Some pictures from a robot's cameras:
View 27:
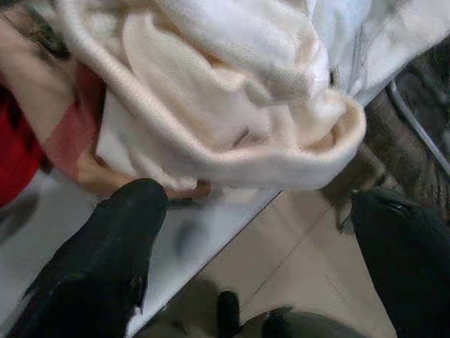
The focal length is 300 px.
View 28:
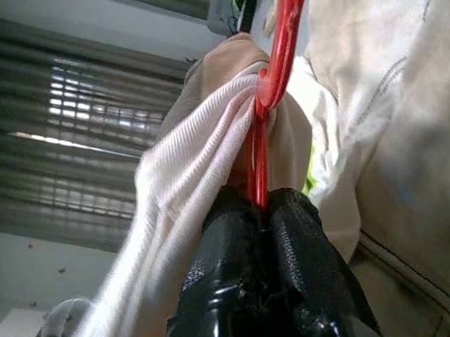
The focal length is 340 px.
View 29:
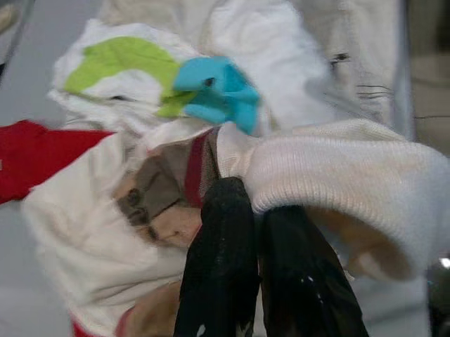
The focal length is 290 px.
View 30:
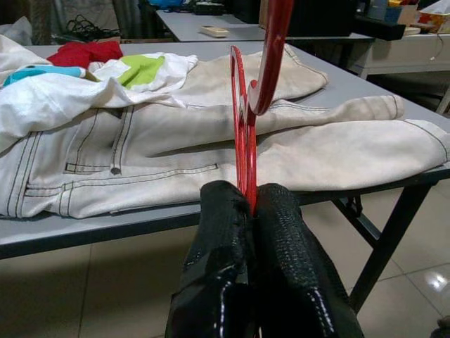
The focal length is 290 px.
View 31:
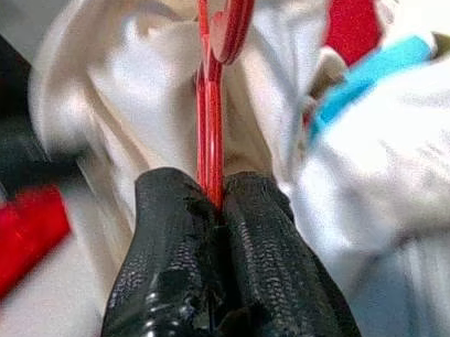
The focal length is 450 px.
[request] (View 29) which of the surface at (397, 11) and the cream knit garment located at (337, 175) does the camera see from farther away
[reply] surface at (397, 11)
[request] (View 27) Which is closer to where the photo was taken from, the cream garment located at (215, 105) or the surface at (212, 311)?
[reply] cream garment located at (215, 105)
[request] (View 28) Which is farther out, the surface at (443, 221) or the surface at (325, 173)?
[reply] surface at (325, 173)
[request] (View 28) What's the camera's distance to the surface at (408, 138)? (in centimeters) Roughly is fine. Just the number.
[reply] 15
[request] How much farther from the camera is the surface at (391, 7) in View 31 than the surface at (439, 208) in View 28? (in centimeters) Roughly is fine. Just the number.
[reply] 25
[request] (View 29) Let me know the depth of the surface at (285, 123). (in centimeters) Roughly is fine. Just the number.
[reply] 19
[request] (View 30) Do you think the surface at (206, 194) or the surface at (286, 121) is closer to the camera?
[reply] surface at (206, 194)
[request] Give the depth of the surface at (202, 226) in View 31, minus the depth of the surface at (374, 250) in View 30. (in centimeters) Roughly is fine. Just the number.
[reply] -51
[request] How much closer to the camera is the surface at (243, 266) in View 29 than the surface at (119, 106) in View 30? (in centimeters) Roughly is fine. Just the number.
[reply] 19
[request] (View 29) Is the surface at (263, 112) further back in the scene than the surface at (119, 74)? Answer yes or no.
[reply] no
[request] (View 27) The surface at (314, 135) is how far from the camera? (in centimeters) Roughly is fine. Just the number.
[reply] 14
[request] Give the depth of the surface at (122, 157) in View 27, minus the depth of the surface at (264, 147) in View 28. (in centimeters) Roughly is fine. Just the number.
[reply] 3
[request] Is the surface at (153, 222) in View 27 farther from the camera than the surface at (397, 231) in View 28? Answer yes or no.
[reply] no
